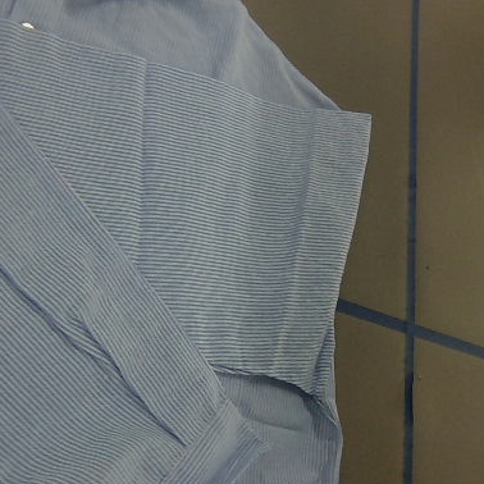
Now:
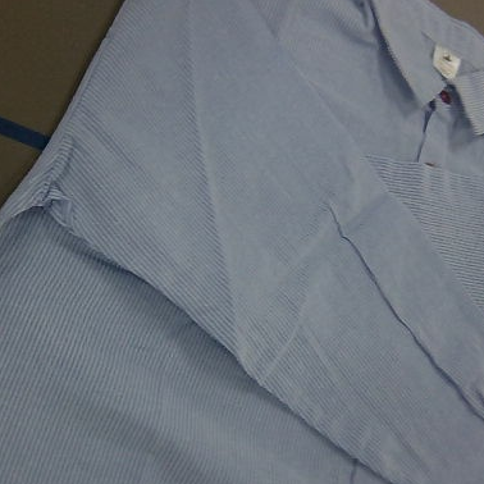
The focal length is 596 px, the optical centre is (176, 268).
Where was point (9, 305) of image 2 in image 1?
out of view
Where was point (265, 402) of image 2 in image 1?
out of view
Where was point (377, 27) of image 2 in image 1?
out of view
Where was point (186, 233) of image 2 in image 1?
out of view
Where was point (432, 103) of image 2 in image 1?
out of view
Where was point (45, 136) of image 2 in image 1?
out of view
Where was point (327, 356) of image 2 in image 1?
out of view
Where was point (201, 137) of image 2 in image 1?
out of view
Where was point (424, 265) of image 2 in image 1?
[6, 155]
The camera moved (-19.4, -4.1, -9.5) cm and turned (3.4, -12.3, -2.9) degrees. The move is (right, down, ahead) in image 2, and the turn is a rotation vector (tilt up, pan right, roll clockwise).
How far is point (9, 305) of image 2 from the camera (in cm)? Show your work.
In image 1: out of view, so can't triangulate
Depth ≈ 31.7 cm
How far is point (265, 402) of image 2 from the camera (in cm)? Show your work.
In image 1: out of view, so can't triangulate
Depth ≈ 36.0 cm
